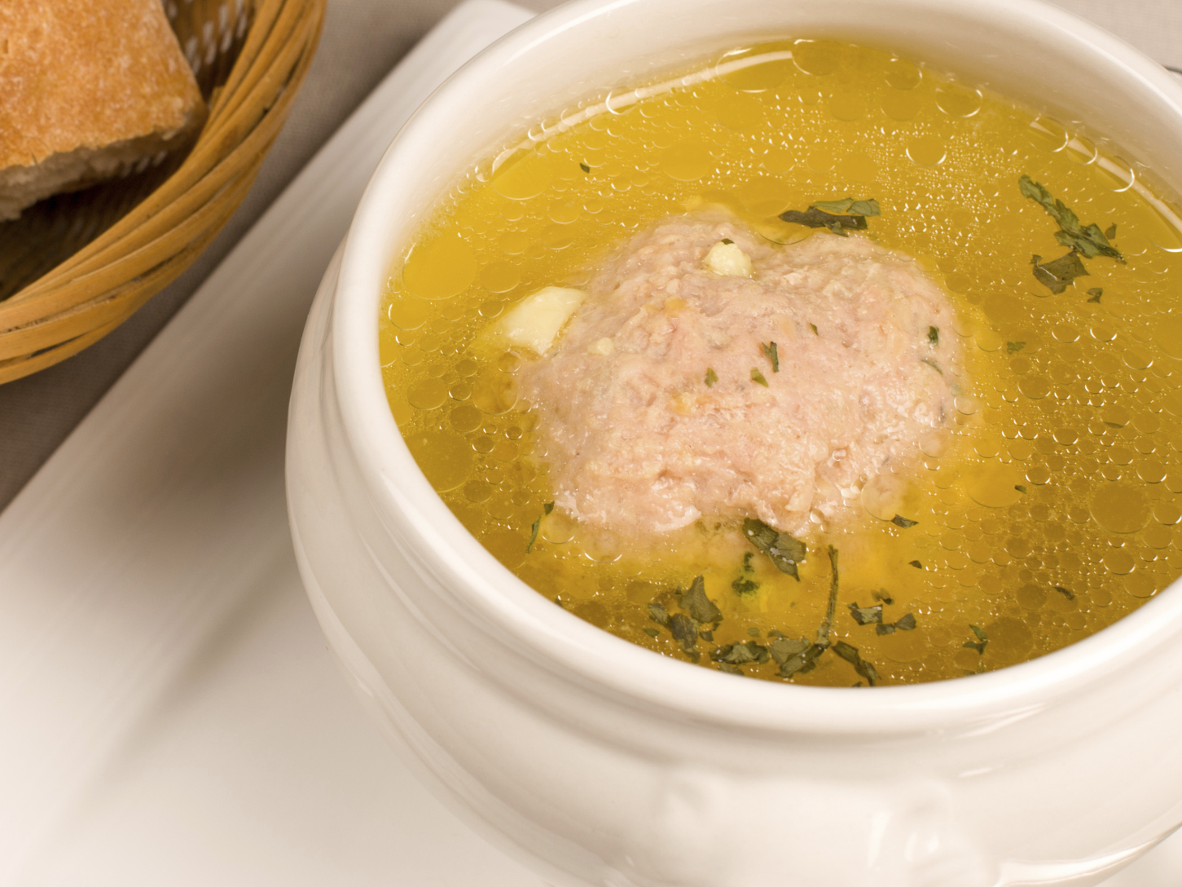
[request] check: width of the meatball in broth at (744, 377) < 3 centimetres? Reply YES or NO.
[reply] NO.
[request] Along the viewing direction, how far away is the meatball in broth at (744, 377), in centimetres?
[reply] 20.8 centimetres.
